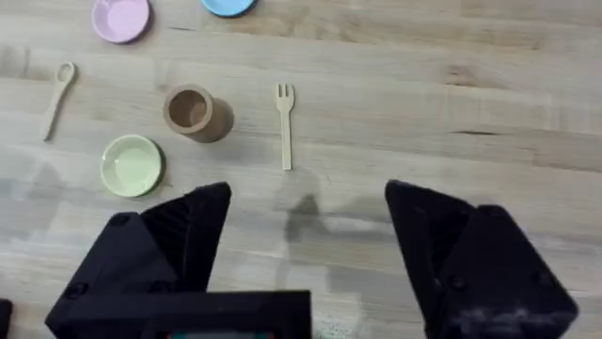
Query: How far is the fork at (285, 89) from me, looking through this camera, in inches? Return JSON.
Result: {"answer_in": 17.4}
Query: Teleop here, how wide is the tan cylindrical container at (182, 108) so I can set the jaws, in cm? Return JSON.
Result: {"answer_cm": 5.4}
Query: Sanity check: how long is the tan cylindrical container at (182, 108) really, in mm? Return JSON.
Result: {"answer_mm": 81}
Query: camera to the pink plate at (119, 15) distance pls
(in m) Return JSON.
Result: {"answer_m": 0.465}
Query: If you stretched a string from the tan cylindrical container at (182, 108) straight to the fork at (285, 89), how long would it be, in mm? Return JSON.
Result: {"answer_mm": 128}
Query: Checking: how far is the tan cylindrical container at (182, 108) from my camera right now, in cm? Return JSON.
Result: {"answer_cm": 41.5}
